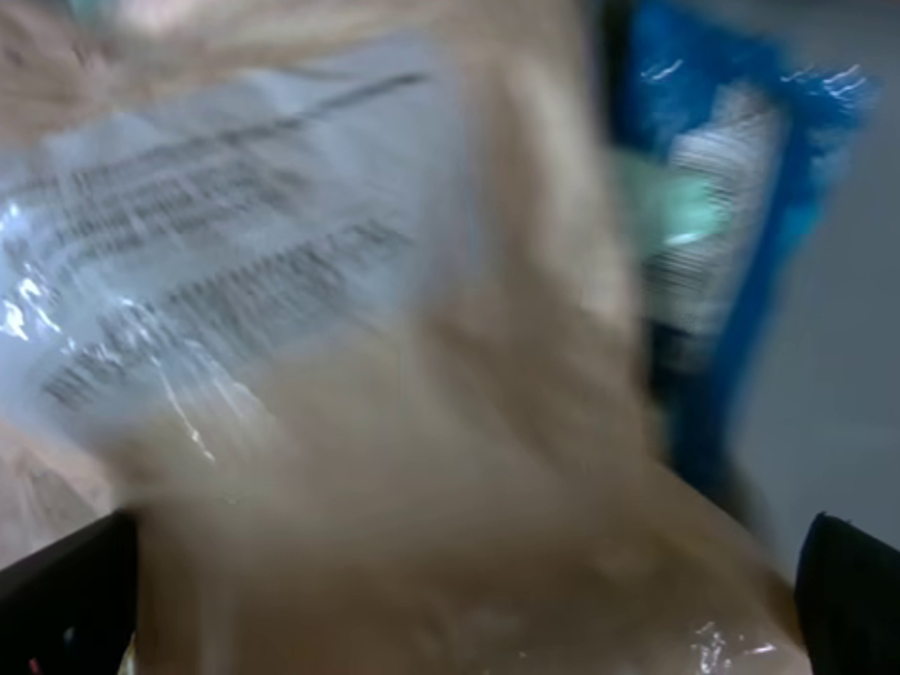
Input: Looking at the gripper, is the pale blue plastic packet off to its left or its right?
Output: right
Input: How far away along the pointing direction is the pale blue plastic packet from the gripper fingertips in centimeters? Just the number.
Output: 6.5
